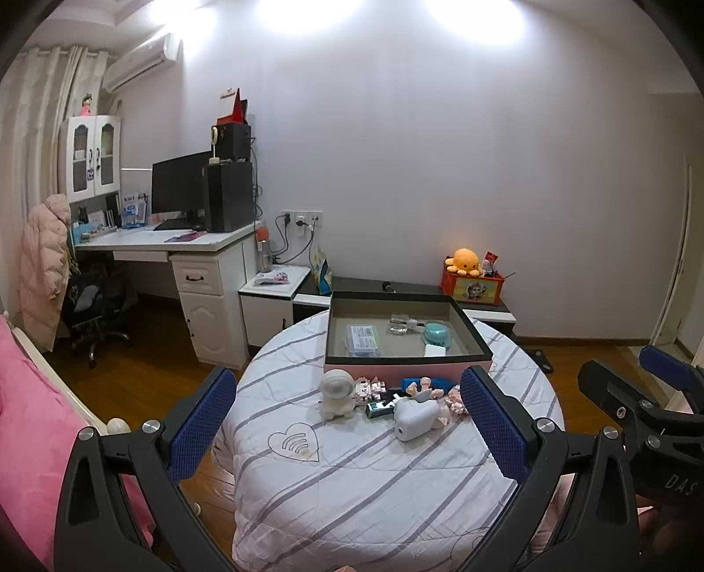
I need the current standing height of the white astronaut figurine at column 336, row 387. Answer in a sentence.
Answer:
Its top is 0.058 m up.
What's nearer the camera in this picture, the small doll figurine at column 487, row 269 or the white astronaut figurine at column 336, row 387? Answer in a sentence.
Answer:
Pretty sure it's the white astronaut figurine.
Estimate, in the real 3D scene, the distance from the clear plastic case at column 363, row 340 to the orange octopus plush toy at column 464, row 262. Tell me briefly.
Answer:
1.052 m or so.
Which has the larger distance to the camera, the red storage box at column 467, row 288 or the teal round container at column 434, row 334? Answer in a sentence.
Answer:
The red storage box is further away.
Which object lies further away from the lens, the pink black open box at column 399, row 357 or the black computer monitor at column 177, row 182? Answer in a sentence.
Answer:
That's the black computer monitor.
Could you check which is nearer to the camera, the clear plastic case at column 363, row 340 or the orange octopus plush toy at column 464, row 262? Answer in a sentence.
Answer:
I'd say the clear plastic case.
